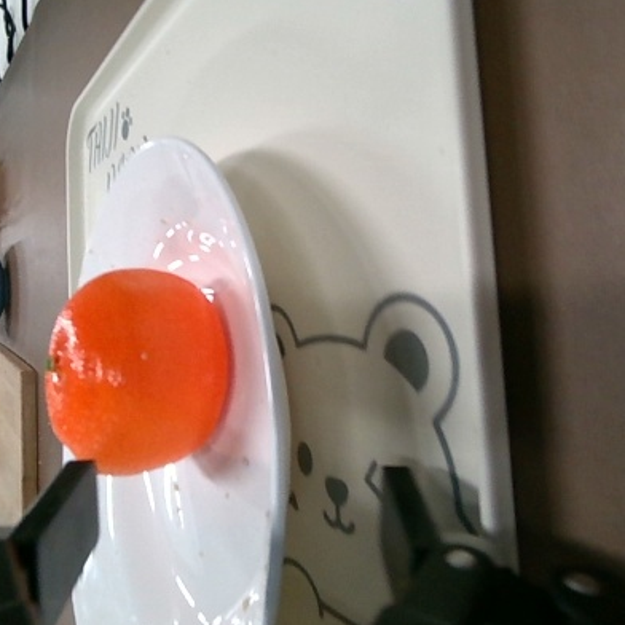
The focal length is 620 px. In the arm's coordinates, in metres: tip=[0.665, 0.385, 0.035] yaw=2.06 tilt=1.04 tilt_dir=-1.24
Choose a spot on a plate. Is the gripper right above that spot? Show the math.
Plate: at (182, 568)
Where the gripper would land: (350, 466)
Offset right in the picture ≈ -0.095 m
Offset up in the picture ≈ -0.064 m
Picture right, in the arm's axes = (cos(yaw), sin(yaw)) = (cos(2.06), sin(2.06)) = (-0.470, 0.883)
Picture up, in the arm's axes = (-sin(yaw), cos(yaw)) = (-0.883, -0.470)
Move = offset right · picture right + offset up · picture up = -0.095 · (-0.470, 0.883) + (-0.064) · (-0.883, -0.470) = (0.101, -0.054) m
New position = tip + move = (0.665, 0.385) + (0.101, -0.054) = (0.766, 0.331) m
Length of the move = √(0.101² + (-0.054)²) = 0.115 m
Lined up (within 0.02 m)? 0.115 ≥ 0.02, so no
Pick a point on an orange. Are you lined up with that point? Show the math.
Orange: at (141, 357)
Where the gripper would land: (350, 466)
Offset right in the picture ≈ -0.058 m
Offset up in the picture ≈ 0.030 m
Picture right, in the arm's axes = (cos(yaw), sin(yaw)) = (cos(2.06), sin(2.06)) = (-0.470, 0.883)
Picture up, in the arm's axes = (-sin(yaw), cos(yaw)) = (-0.883, -0.470)
Move = offset right · picture right + offset up · picture up = -0.058 · (-0.470, 0.883) + 0.030 · (-0.883, -0.470) = (0.001, -0.065) m
New position = tip + move = (0.665, 0.385) + (0.001, -0.065) = (0.666, 0.320) m
Length of the move = √(0.001² + (-0.065)²) = 0.065 m
Lined up (within 0.02 m)? 0.065 ≥ 0.02, so no
